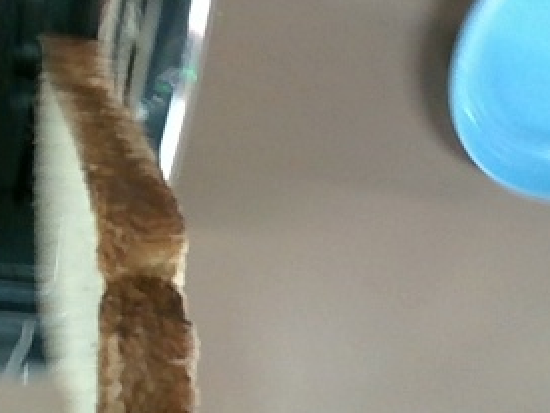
Can you tell if the held slice at column 125, row 301 is closer to the camera than the spot at column 143, row 61?
A) No
B) Yes
B) Yes

